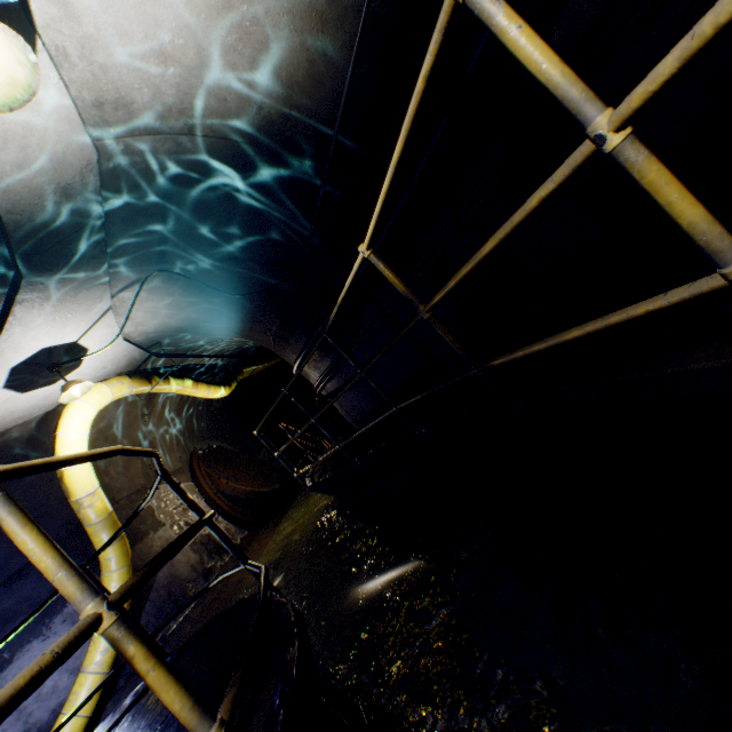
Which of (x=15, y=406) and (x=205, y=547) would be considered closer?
(x=15, y=406)

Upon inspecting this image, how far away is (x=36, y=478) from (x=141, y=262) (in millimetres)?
4456

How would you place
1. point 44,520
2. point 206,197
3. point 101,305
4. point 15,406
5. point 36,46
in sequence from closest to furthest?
1. point 36,46
2. point 206,197
3. point 101,305
4. point 15,406
5. point 44,520

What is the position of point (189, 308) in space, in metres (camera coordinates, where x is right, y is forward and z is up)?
(-2.86, 5.93, 0.94)

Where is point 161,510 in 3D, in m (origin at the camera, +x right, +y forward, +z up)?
(-4.55, 8.16, -3.22)

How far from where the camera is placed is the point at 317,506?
31.6ft

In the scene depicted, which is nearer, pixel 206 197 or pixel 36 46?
pixel 36 46

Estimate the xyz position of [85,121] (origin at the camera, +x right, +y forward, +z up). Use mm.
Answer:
(-2364, 3082, 2056)

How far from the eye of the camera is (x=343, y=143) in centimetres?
343

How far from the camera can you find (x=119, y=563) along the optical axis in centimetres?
600

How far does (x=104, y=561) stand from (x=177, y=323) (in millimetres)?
4049

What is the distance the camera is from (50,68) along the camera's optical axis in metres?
2.56

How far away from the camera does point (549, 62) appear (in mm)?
846

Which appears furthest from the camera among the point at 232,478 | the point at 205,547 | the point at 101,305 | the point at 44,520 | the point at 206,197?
the point at 232,478

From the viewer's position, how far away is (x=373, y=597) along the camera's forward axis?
3.66 meters

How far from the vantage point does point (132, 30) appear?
2.65m

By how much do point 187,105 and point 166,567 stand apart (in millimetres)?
7865

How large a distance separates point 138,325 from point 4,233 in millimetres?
2770

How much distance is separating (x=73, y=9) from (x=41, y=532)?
10.9 ft

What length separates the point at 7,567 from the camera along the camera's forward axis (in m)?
5.83

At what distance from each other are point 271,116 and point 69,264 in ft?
8.86

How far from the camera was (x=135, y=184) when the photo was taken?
3.81 m

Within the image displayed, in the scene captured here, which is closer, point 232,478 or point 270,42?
point 270,42
